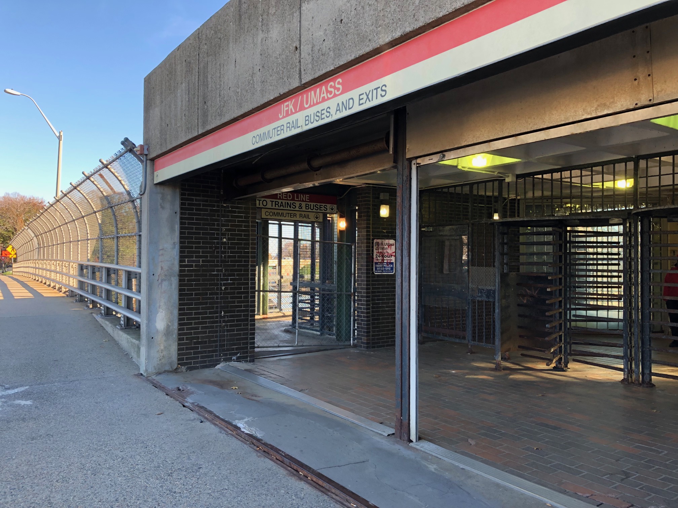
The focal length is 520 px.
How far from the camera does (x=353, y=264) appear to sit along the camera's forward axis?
34.8ft

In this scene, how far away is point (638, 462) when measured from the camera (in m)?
4.60

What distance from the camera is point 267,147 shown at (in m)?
5.58

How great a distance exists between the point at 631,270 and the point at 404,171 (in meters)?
4.51

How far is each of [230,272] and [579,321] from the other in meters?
5.66

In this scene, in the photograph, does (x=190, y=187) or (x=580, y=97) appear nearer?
(x=580, y=97)

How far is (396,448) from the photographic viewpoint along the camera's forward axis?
4.83 meters

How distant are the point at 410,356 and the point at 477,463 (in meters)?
1.08

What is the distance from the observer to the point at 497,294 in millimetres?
8719

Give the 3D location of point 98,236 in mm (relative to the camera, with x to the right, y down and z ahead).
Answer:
(-5982, -438, 12844)

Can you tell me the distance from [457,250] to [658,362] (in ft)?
14.6

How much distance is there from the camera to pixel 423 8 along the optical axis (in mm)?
3629

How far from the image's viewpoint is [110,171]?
9.41m

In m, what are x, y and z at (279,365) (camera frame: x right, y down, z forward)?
(-0.99, 1.86, 8.60)

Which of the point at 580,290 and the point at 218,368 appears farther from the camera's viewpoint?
the point at 580,290

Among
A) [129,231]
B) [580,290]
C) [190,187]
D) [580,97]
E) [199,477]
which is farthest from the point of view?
[580,290]

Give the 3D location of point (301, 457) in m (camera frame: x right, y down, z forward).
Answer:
(-0.33, 1.81, 4.60)

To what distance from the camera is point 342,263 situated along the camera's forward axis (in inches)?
428

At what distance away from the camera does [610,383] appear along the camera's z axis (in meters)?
7.50

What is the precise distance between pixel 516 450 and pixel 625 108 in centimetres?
320

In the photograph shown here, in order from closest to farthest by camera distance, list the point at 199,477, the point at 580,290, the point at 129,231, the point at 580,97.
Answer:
the point at 580,97 < the point at 199,477 < the point at 129,231 < the point at 580,290

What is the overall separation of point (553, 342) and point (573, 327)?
416mm
